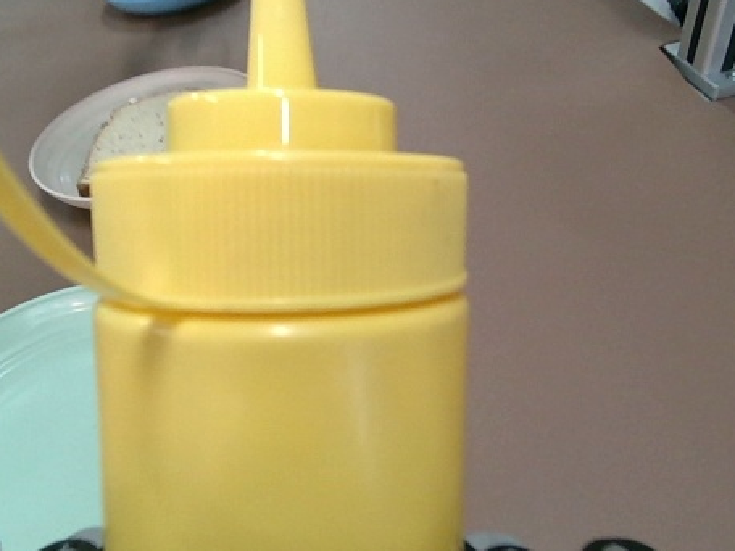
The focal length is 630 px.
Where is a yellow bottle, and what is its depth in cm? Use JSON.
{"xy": [284, 411], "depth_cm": 7.8}
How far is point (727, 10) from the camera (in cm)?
44.9
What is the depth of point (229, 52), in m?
0.65
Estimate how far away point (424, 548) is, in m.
0.09
